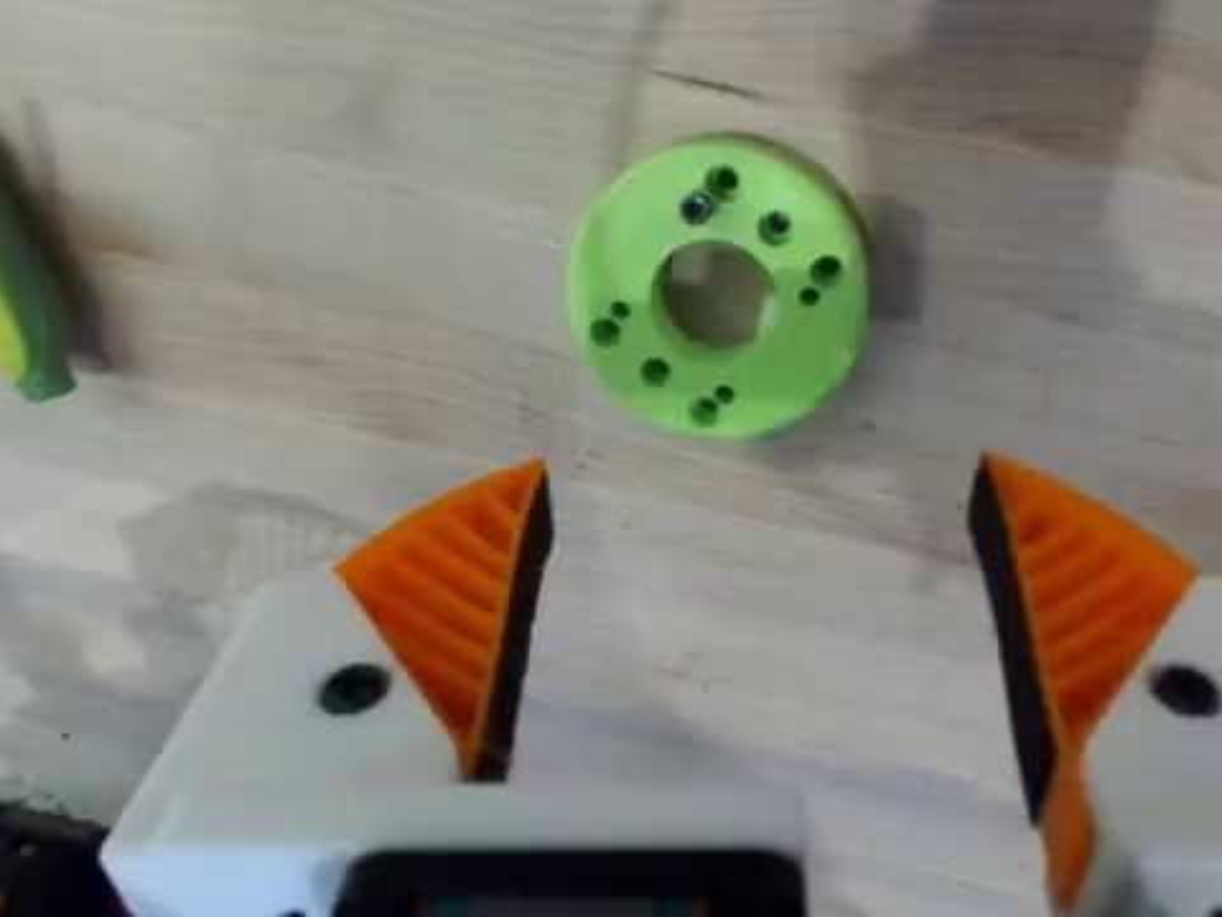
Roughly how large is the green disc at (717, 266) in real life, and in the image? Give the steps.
Actual span ~ 8.7 cm
Endpoints: (717, 138), (717, 436)
Apparent span = 436 - 138 = 298 px
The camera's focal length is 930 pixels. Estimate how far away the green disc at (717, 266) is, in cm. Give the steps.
Distance from the camera = focal length * actual span / apparent span = 930 * 8.7 / 298 = 27.2 cm
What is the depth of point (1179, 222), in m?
0.264
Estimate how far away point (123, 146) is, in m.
0.296
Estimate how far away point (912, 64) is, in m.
0.256
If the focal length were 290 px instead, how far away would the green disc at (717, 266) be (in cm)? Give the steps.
Distance from the camera = focal length * actual span / apparent span = 290 * 8.7 / 298 = 8.5 cm
